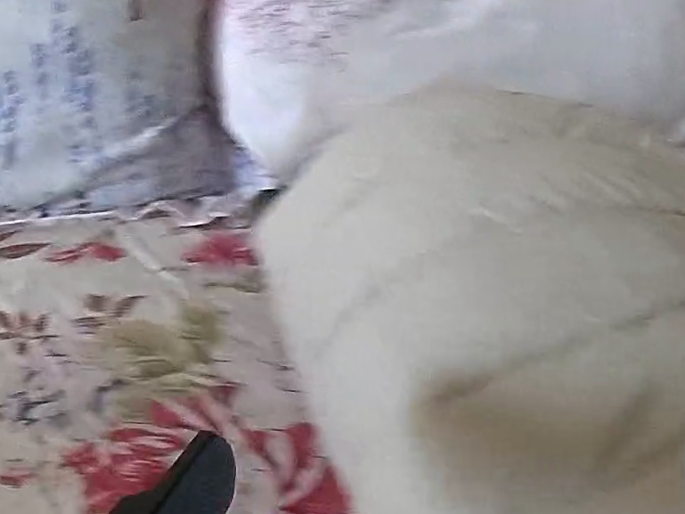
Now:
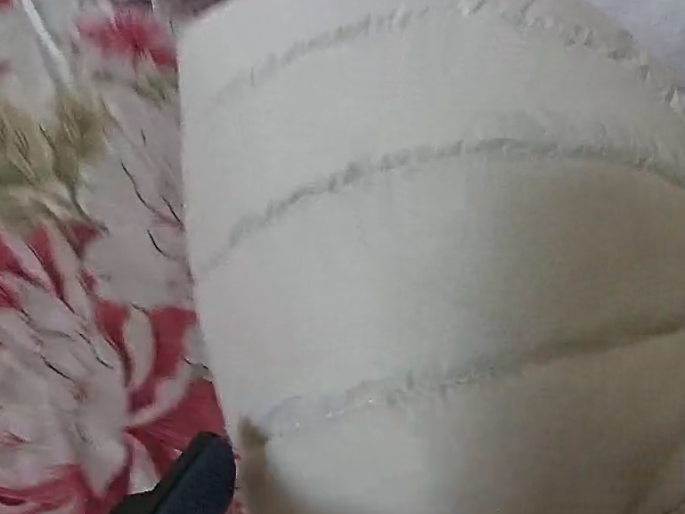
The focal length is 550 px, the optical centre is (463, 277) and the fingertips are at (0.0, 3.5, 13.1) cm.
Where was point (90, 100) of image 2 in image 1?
[205, 303]
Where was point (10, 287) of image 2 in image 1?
[181, 436]
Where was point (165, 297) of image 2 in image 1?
[295, 418]
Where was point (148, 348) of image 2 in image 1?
[289, 453]
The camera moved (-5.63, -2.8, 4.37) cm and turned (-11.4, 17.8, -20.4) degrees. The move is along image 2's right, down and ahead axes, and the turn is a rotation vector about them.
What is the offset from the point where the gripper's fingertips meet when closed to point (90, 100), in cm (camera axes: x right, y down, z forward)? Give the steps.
In image 1: (205, 303)
Lens distortion: too large to triangulate
Estimated depth ~ 16.5 cm
Right of the camera ~ -14.1 cm
Down from the camera ~ -6.7 cm
From the fingertips = (right, down, depth) - fingertips = (-14.1, -6.7, 16.5) - (0.0, 3.5, 13.1) = (-14.1, -10.2, 3.4) cm
Between the fingers? no
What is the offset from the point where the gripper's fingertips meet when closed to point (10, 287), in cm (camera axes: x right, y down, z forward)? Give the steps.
In image 1: (181, 436)
Lens distortion: too large to triangulate
Estimated depth ~ 11.9 cm
Right of the camera ~ -13.1 cm
Down from the camera ~ 0.3 cm
From the fingertips = (right, down, depth) - fingertips = (-13.1, 0.3, 11.9) - (0.0, 3.5, 13.1) = (-13.1, -3.2, -1.2) cm
Between the fingers? no
